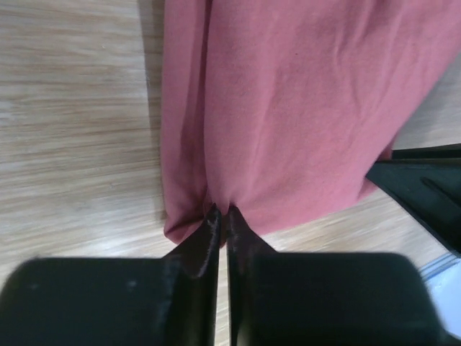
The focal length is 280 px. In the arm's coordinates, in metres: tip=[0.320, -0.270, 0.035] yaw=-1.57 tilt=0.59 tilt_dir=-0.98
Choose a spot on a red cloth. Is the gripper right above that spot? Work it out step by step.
Red cloth: at (287, 94)
Spot straight below the gripper: (215, 198)
Gap right in the image ≈ 0.044 m
Gap up in the image ≈ 0.052 m
Image right, in the arm's axes = (cos(yaw), sin(yaw)) = (cos(-1.57), sin(-1.57)) = (0.001, -1.000)
Image up, in the arm's axes = (-sin(yaw), cos(yaw)) = (1.000, 0.001)
Move = gap right × image right + gap up × image up = 0.044 × (0.001, -1.000) + 0.052 × (1.000, 0.001) = (0.052, -0.044) m
Target = tip + move = (0.320, -0.270) + (0.052, -0.044) = (0.372, -0.314) m
Length of the move = √(0.052² + (-0.044)²) = 0.068 m
Lined up (within 0.02 m)? 0.068 ≥ 0.02, so no
